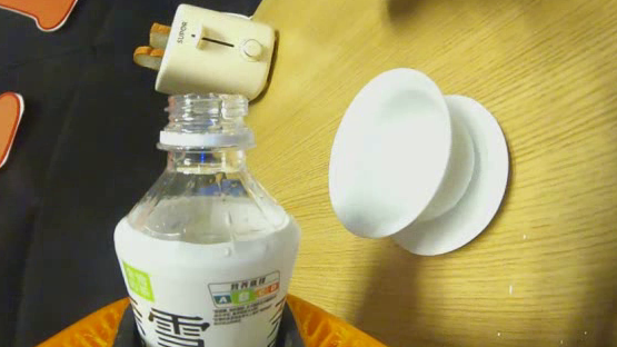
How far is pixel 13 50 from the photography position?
0.396 m

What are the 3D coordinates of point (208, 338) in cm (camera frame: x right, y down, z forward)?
(-2.7, 6.0, 9.8)

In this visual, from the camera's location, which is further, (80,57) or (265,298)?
(80,57)

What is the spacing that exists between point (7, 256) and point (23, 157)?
0.642 feet

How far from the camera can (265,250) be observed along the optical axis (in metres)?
0.098

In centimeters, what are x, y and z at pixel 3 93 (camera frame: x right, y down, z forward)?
(-48.2, -14.4, 40.3)

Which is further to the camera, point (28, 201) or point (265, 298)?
point (28, 201)

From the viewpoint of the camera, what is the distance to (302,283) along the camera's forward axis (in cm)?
28.5

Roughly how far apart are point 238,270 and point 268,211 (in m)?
0.024

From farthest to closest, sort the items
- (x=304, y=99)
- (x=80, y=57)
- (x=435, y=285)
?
(x=80, y=57), (x=304, y=99), (x=435, y=285)

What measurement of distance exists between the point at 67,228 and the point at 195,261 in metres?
0.528

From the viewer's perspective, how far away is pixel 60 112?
0.467 metres

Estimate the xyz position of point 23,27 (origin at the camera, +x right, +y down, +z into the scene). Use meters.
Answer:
(-0.458, -0.282, 0.402)

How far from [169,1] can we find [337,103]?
42.7 cm

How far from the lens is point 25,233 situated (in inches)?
16.93

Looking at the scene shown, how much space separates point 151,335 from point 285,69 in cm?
41.9

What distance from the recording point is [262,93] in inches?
20.62

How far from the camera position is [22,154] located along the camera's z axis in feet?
1.442

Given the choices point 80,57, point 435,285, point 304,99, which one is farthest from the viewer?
point 80,57

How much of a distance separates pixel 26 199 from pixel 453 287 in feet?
1.947

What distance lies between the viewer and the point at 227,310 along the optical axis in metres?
0.096

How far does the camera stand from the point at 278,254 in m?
0.102

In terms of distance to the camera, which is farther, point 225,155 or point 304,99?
point 304,99
